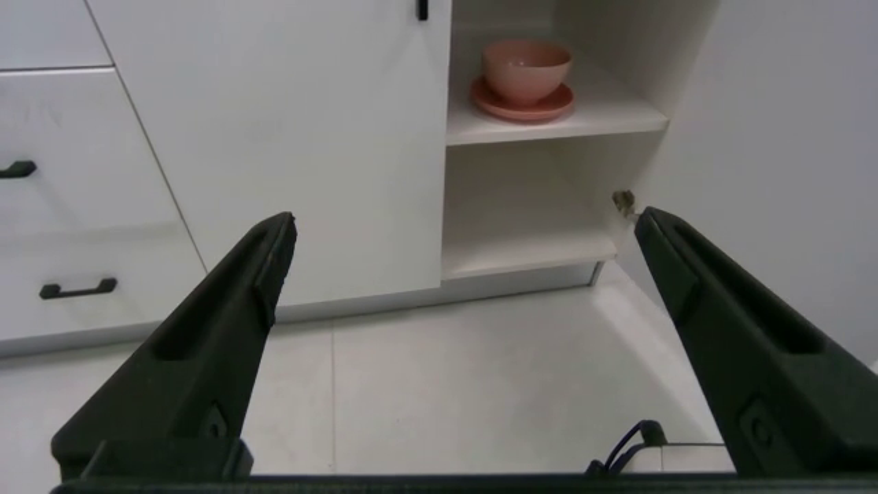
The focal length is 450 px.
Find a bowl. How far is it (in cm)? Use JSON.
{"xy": [523, 83], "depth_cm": 66.2}
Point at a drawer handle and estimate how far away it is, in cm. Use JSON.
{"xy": [50, 292], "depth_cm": 65.9}
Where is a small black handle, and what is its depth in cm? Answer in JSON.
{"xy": [19, 170], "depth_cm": 53.3}
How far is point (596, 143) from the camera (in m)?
0.889
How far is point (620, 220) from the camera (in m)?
0.839
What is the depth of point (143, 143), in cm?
55.3
